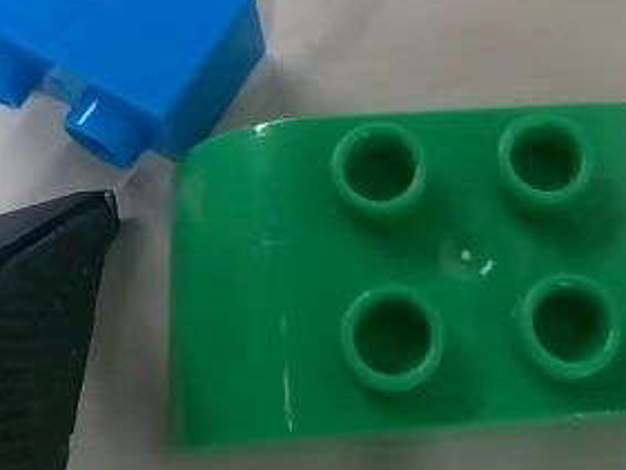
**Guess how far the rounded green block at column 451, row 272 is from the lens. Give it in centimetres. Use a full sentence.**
The distance from the camera to the rounded green block at column 451, row 272 is 8.3 cm.

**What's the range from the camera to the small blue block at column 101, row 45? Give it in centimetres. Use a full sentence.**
Seen from the camera, the small blue block at column 101, row 45 lies at a depth of 9.6 cm.

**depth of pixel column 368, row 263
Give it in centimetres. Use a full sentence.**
Pixel column 368, row 263 has a depth from the camera of 8.3 cm.

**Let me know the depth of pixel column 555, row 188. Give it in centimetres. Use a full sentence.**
Measured from the camera, pixel column 555, row 188 is 8.7 cm away.

